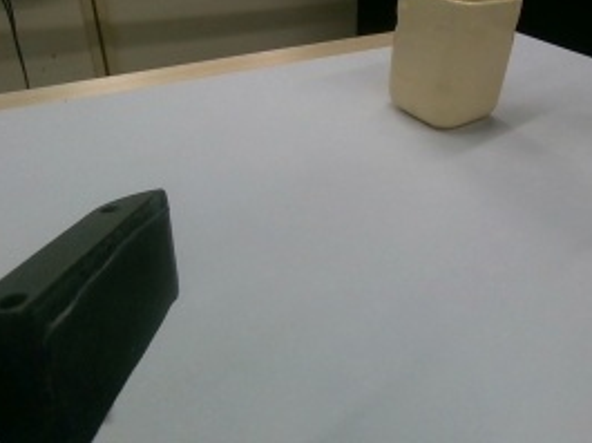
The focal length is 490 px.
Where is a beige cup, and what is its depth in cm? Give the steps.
Position in the image: (452, 48)
Opposite edges: (393, 44), (505, 62)
Size in the image = sqrt((505 - 393)^2 + (62 - 44)^2) = 113 px
True size: about 9.7 cm
Depth = focal length * true size / size in the image = 490 * 9.7 / 113 = 42.1 cm
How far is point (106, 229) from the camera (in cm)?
7.1
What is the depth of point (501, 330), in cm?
24.1
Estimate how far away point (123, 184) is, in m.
0.320
